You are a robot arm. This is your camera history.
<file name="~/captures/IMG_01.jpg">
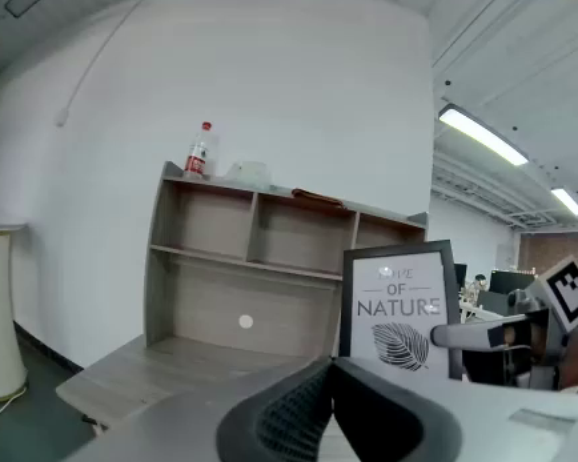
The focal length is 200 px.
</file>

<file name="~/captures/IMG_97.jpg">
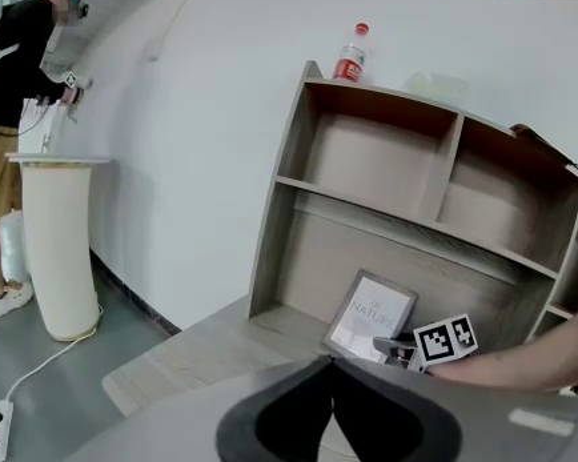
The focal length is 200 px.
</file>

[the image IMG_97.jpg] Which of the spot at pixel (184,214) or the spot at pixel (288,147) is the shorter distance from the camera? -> spot at pixel (288,147)
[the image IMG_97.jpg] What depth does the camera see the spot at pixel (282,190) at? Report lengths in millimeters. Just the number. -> 446
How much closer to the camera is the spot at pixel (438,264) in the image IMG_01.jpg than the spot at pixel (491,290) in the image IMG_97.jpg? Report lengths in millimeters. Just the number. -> 119
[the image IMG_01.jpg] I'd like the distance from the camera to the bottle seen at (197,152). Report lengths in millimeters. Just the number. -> 673
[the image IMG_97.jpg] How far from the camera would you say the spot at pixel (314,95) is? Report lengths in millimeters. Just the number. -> 419
